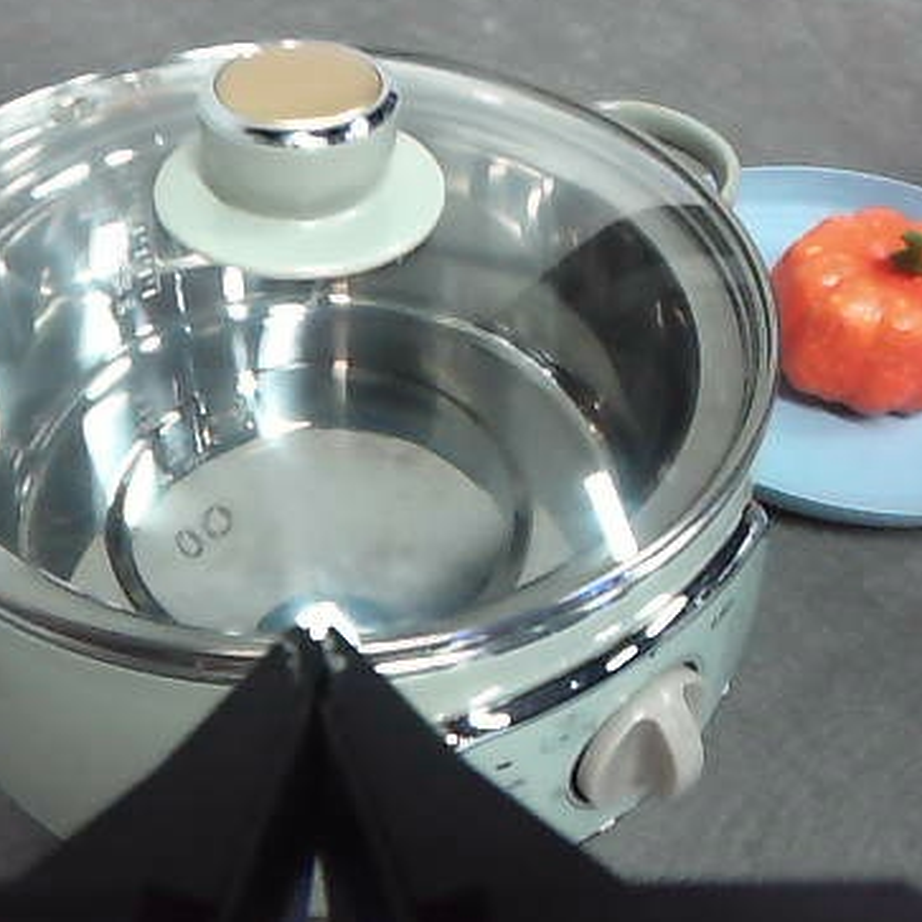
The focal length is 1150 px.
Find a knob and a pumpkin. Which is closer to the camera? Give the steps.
Knob: at (641, 753), depth: about 26.9 cm
Pumpkin: at (885, 295), depth: about 41.2 cm
Comparison: 26.9 < 41.2
Closer: knob
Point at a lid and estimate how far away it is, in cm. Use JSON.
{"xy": [240, 410], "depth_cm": 36.0}
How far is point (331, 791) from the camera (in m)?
0.11
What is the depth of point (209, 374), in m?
0.36
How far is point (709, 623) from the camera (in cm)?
26.4
